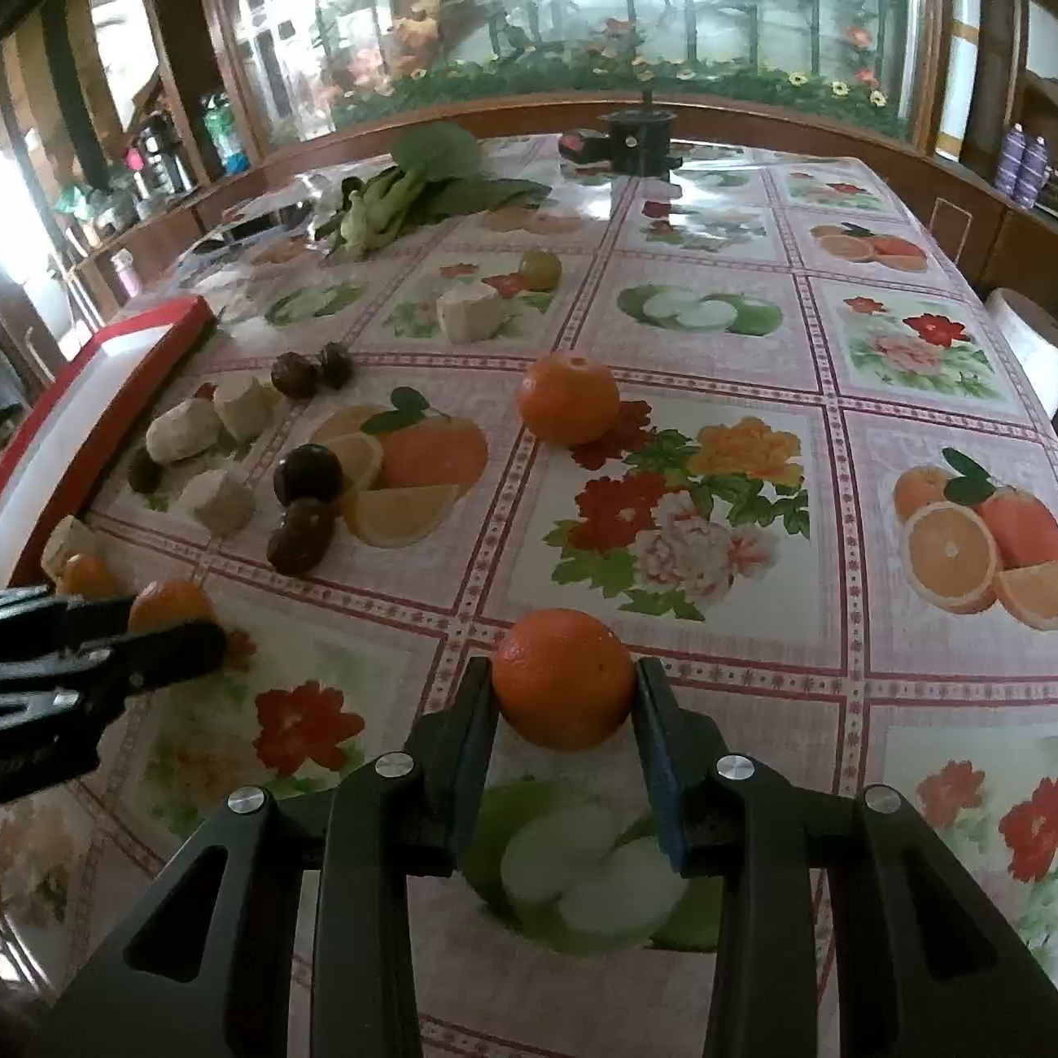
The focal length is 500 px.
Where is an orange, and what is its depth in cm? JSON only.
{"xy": [560, 670], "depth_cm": 10.2}
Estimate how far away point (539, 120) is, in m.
0.843
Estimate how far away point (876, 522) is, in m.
0.149
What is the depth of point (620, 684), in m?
0.105
